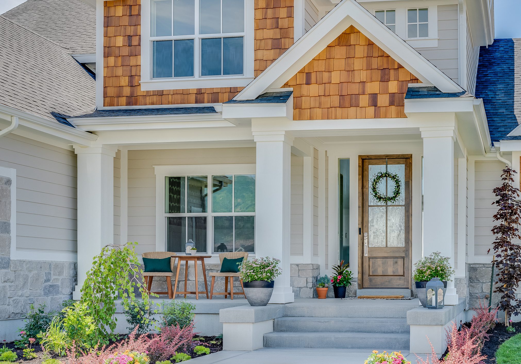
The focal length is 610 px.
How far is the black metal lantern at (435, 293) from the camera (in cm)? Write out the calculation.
Endpoints: (435, 277), (435, 308)
Actual size ≈ 34.8 cm
Size in pixels = 308 - 277 = 31 px
Depth = focal length · actual size / size in pixels = 610 · 34.8 / 31 = 684.8 cm
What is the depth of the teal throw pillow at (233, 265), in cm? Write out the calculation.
Endpoints: (222, 261), (242, 261)
Actual size ≈ 30.0 cm
Size in pixels = 242 - 222 = 20 px
Depth = focal length · actual size / size in pixels = 610 · 30.0 / 20 = 915.0 cm
